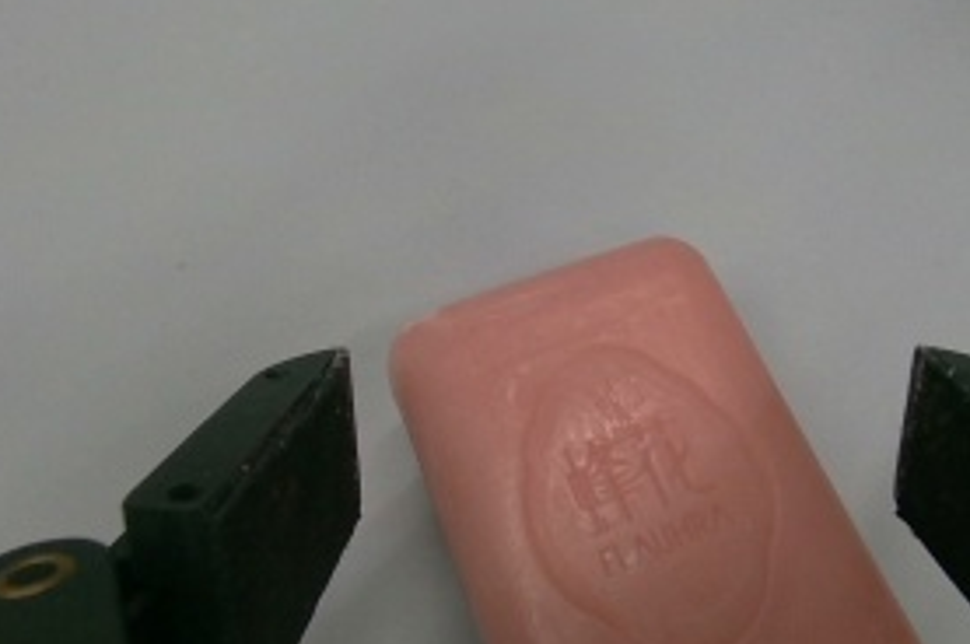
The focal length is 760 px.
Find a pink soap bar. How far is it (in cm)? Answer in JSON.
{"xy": [702, 638], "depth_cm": 9.5}
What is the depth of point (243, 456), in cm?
7.3
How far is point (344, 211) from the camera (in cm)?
15.3
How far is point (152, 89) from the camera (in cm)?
16.4
